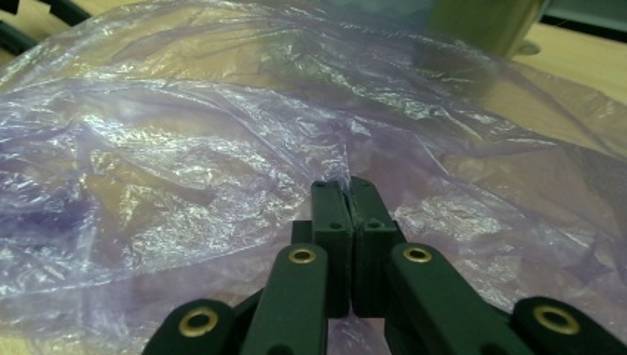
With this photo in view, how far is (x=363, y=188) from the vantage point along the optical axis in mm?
106

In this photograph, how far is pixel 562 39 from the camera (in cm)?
35.0

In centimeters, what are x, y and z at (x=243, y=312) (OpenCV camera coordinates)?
(-1.4, 2.7, 6.3)

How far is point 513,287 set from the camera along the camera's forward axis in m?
0.143

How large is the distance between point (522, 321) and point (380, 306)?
0.111ft

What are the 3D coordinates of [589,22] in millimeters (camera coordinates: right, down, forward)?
(1255, -702, 1452)

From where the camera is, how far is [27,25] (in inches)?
14.05

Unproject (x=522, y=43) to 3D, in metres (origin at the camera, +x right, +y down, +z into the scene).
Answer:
(0.226, -0.144, 0.343)

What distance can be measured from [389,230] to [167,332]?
0.168ft

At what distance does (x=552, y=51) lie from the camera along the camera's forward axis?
330 mm

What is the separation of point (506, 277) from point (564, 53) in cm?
29.8

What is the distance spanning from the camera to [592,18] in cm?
143.9

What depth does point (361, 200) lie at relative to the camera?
9.3 cm

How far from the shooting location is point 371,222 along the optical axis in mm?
81

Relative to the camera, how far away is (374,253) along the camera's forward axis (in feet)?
0.257
